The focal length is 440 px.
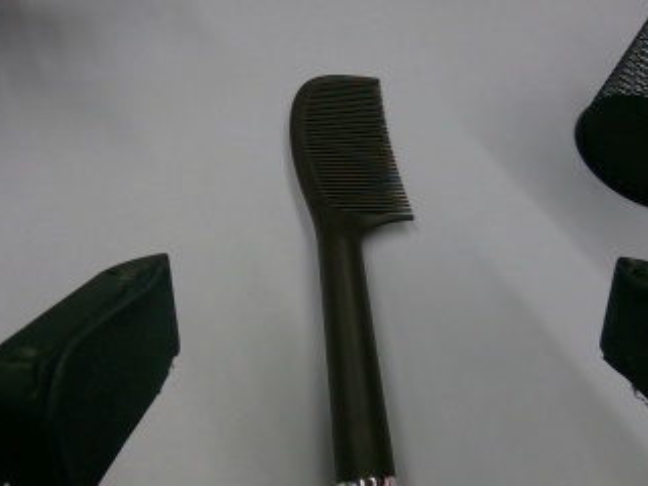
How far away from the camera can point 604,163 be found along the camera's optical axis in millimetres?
218

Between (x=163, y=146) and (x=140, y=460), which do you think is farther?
(x=163, y=146)

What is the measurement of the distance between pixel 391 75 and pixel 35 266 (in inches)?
8.24

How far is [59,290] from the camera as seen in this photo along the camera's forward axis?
0.613 feet

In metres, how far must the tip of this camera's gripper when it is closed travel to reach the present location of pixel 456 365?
0.082

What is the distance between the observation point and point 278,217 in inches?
8.16

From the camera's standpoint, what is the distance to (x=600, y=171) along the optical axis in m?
0.220

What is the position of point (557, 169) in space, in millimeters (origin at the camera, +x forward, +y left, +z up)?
(226, -124, 39)

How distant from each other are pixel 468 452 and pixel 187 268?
0.133 metres

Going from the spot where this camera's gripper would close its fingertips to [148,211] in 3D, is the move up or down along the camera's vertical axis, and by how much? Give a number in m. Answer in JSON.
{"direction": "up", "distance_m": 0.021}

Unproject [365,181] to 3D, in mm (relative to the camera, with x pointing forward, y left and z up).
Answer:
(209, -20, 29)

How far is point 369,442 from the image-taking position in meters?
0.139

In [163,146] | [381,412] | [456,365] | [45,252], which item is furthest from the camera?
[163,146]

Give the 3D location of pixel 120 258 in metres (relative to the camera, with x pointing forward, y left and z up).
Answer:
(0.195, 0.087, -0.007)

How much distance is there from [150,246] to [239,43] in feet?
0.491

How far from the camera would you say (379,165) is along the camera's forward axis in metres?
0.217

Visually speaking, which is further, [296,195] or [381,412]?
[296,195]

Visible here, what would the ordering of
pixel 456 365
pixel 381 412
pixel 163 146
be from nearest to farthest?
pixel 381 412 → pixel 456 365 → pixel 163 146

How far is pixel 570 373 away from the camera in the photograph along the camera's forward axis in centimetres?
16.9

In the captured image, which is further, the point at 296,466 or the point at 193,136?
the point at 193,136

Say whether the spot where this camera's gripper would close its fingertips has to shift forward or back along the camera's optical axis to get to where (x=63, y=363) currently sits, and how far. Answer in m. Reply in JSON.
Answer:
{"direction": "back", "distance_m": 0.054}

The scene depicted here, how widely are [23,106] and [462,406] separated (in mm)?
263

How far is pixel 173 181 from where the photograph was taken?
218 millimetres

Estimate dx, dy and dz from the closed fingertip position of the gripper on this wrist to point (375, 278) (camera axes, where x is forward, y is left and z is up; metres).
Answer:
(0.079, -0.007, -0.009)

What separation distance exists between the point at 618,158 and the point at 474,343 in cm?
12.6

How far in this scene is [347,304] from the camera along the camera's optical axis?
168 mm

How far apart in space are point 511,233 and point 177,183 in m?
0.162
